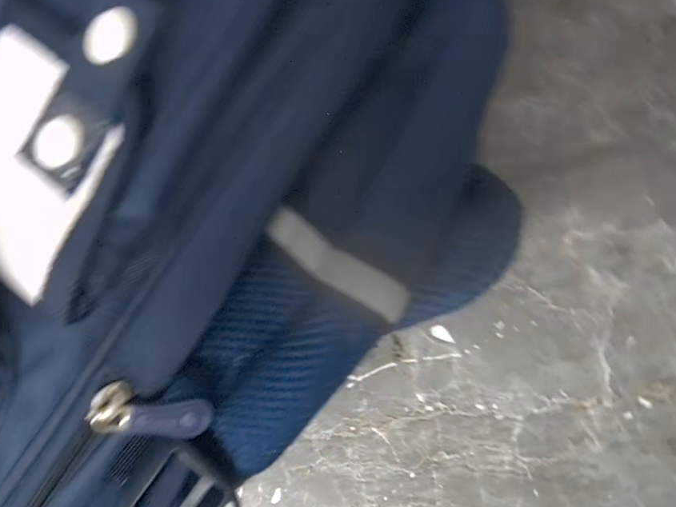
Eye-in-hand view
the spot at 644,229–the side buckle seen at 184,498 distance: 8 inches
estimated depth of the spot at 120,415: 6 inches
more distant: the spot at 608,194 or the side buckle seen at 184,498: the spot at 608,194
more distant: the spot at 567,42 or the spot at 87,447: the spot at 567,42
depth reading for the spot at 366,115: 7 inches
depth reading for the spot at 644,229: 9 inches
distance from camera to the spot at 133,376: 6 inches
